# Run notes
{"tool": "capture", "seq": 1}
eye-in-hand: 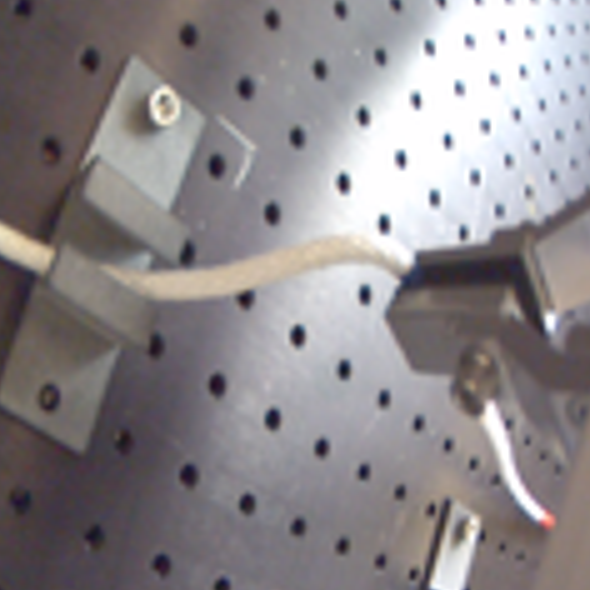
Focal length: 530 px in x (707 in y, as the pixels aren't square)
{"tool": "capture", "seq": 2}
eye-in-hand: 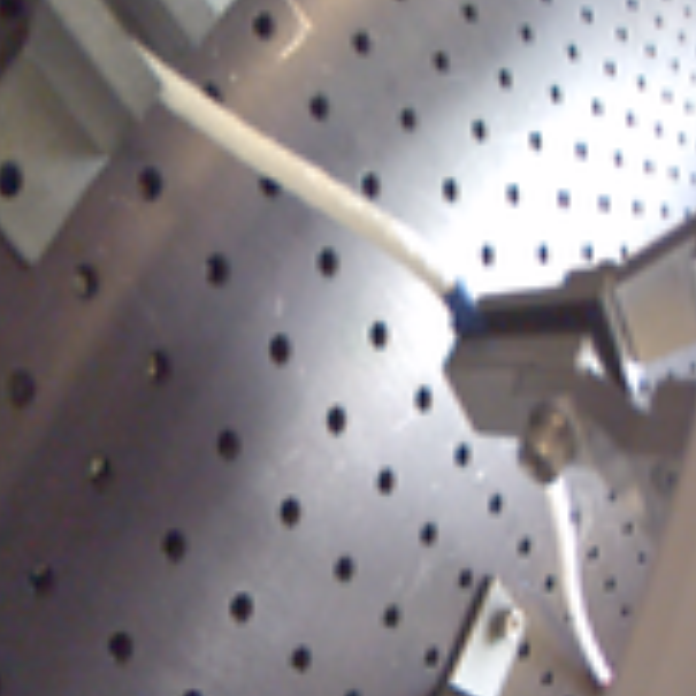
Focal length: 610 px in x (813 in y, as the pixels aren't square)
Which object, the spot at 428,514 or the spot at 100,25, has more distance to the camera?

spot at 428,514

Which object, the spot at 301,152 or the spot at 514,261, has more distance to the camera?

spot at 514,261

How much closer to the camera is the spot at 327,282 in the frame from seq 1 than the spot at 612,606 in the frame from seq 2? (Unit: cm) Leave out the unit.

7.2

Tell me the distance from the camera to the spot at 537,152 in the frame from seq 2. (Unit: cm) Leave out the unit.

21.6

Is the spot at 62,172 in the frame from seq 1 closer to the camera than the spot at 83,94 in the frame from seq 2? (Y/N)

N

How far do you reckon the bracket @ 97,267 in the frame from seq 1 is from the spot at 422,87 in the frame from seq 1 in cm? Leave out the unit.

15.3

